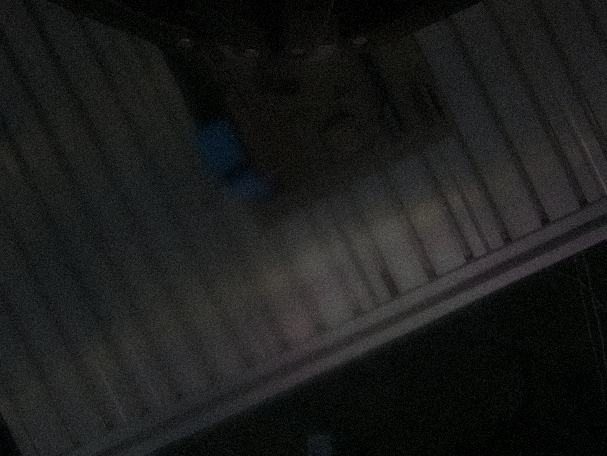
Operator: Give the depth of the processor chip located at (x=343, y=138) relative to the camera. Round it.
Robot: Roughly 14 in.
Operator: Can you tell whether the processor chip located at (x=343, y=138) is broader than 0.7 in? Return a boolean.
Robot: True
